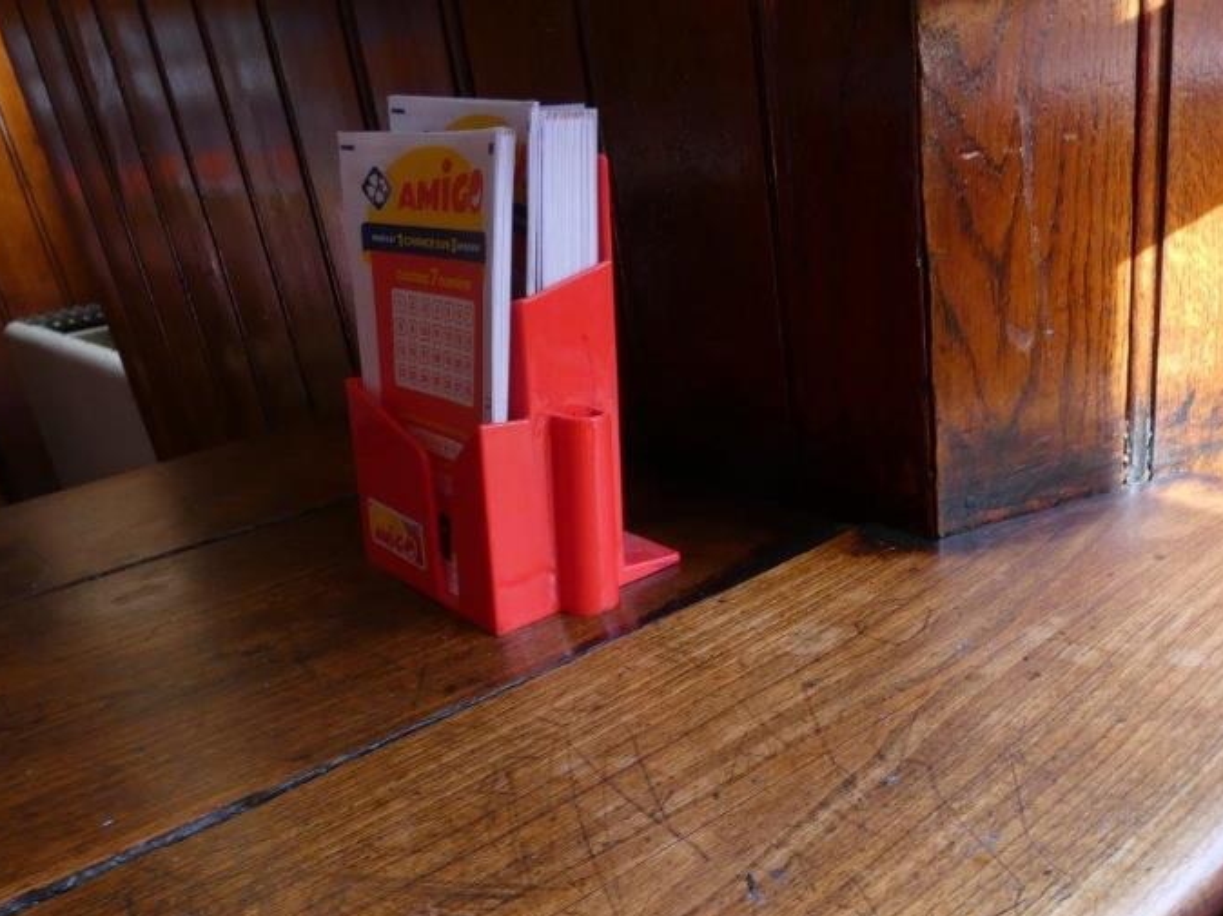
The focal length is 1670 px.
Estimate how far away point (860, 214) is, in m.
0.66
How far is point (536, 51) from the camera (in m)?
0.79
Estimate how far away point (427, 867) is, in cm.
52.1
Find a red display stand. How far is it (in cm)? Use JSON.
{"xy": [516, 476], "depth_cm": 64.0}
